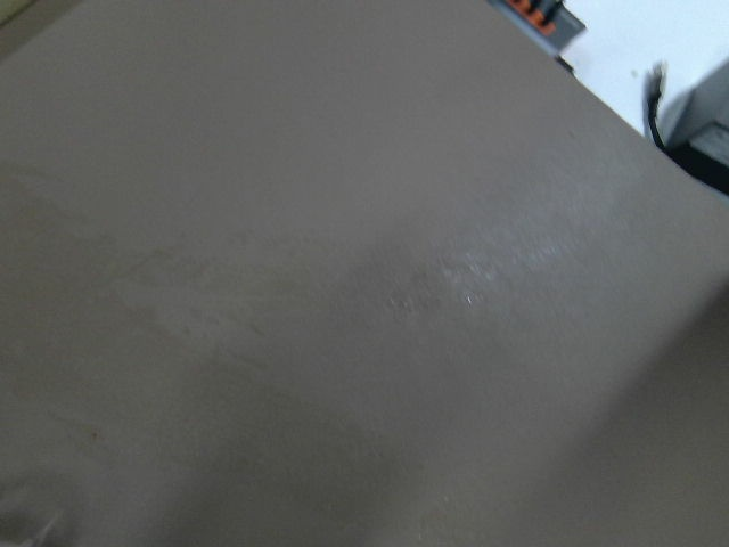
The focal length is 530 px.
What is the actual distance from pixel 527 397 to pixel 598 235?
4.09 inches

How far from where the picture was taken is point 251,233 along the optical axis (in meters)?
0.301

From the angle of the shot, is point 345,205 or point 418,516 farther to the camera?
point 345,205

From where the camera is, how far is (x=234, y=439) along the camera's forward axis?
0.282 m

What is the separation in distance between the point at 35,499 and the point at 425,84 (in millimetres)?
316

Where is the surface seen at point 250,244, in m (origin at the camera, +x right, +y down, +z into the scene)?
(-0.066, -0.016, 0.300)

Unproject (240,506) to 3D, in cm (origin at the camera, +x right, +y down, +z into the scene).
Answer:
(-6.6, 12.3, 27.6)

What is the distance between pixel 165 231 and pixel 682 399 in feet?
1.007

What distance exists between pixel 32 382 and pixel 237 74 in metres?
0.208

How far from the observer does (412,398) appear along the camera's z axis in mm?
289

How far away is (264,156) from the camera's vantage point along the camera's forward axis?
0.309m

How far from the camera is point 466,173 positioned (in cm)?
31.3

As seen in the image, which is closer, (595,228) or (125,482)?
(125,482)

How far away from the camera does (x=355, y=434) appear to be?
0.285m

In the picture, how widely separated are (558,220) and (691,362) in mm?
110

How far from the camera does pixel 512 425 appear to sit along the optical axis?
0.948ft

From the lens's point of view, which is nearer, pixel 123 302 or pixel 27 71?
pixel 123 302

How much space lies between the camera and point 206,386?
0.939 ft

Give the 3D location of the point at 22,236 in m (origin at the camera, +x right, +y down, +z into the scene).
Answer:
(-0.194, -0.020, 0.296)

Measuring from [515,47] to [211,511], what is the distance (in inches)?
12.67

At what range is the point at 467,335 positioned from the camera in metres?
0.296
